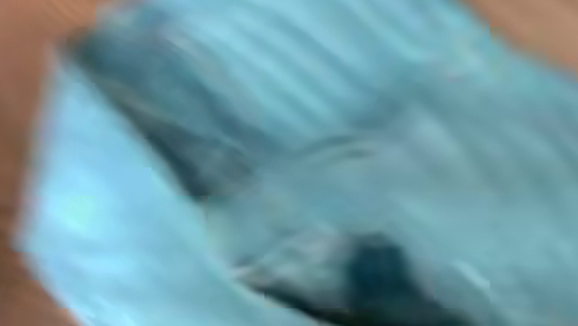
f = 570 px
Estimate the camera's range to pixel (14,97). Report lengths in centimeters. 48.9
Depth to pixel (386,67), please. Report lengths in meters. 0.399
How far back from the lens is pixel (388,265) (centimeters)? 38.0
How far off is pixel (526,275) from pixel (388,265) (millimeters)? 90
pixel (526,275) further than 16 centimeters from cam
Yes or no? yes
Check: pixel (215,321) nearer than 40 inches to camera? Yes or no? yes
